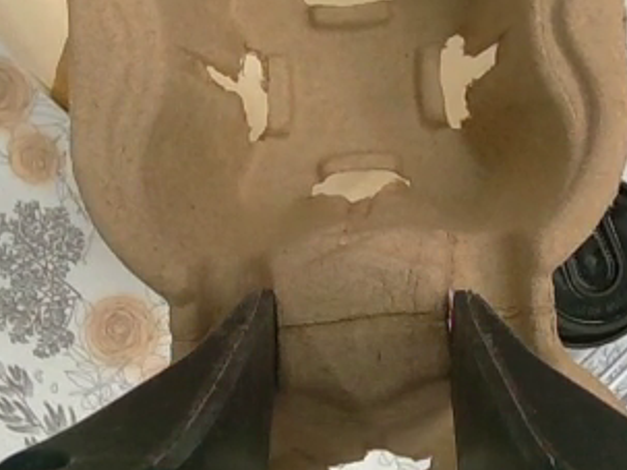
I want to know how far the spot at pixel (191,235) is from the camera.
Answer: 156 millimeters
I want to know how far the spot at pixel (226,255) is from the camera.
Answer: 155 millimeters
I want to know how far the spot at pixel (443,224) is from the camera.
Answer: 157 millimeters
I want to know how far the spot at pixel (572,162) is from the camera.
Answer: 145 millimeters
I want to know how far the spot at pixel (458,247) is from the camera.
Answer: 147 millimeters
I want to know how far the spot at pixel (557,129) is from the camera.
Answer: 149 millimeters
